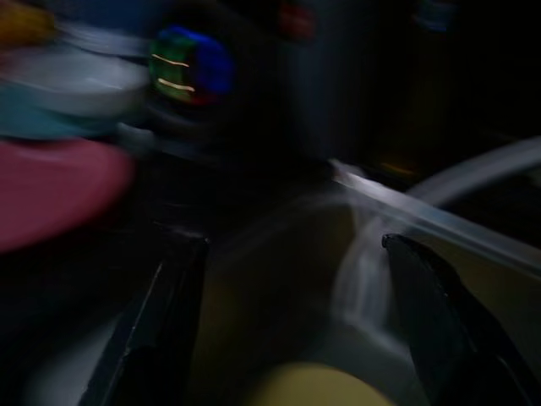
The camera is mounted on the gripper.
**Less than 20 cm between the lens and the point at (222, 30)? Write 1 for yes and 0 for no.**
0

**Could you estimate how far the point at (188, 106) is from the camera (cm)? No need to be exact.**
approx. 38 cm

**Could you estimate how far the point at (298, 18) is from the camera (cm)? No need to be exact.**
approx. 37 cm

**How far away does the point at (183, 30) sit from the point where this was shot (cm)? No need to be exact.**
approx. 36 cm

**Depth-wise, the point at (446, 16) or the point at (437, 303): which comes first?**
the point at (437, 303)

